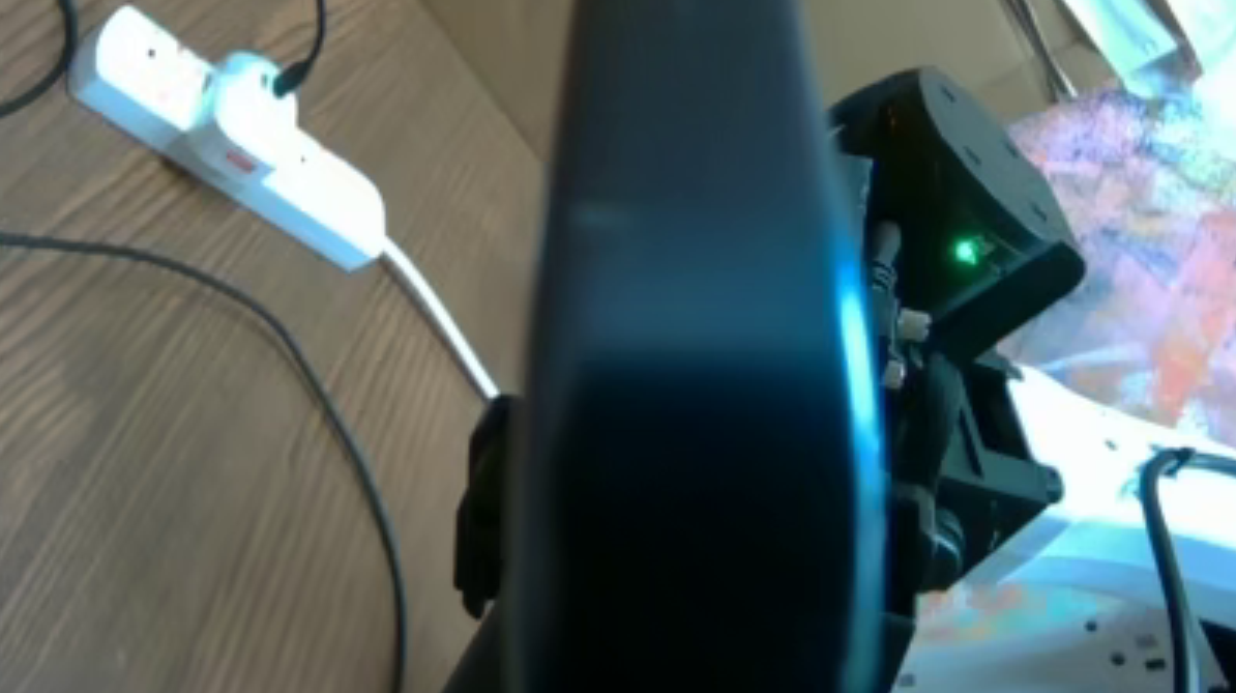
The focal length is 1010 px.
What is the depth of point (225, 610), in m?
0.452
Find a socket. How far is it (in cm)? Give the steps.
Position in the image: (197, 110)
Edges: (96, 33), (383, 213)
Span in the image = sqrt((383 - 96)**2 + (213 - 33)**2) = 339 px
Actual span ~ 19.7 cm
Depth = focal length * actual span / span in the image = 1010 * 19.7 / 339 = 58.7 cm
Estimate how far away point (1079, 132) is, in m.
0.906
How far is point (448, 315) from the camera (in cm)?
71.4
